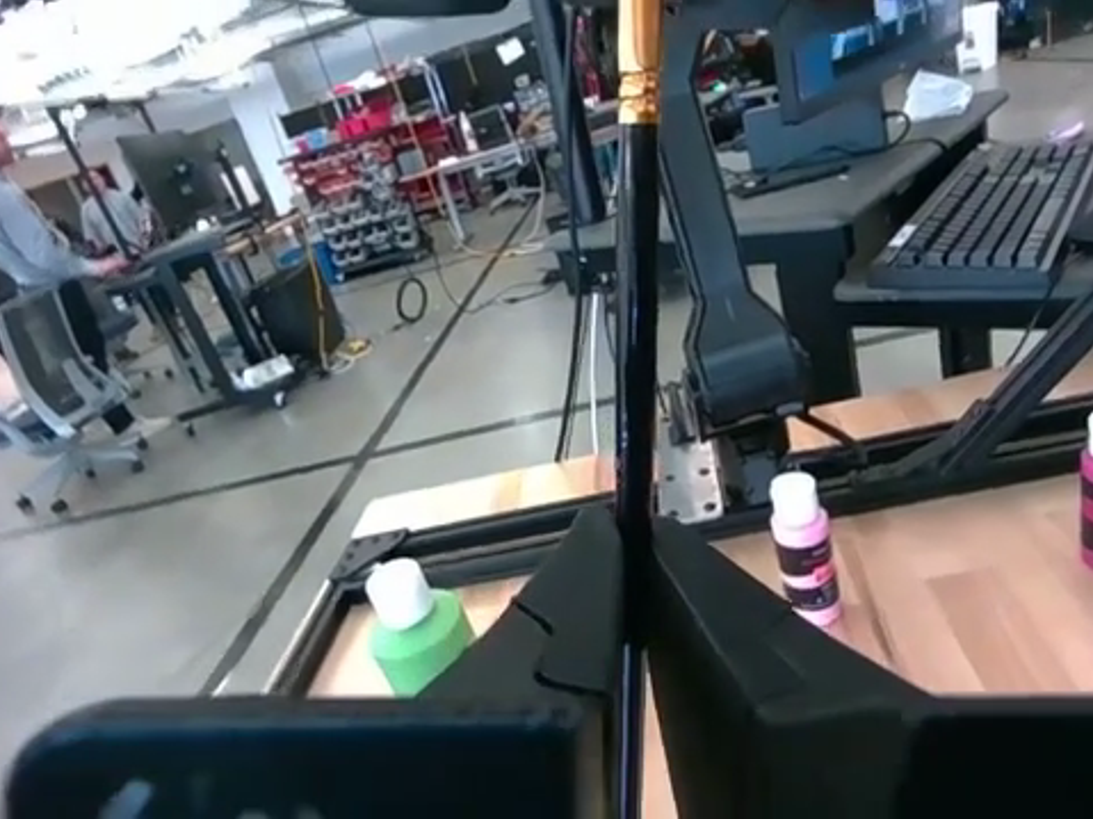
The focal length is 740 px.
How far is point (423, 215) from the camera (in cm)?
550.5
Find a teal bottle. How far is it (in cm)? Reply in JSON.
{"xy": [420, 633], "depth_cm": 35.4}
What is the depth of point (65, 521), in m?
3.272
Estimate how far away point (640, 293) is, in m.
0.098
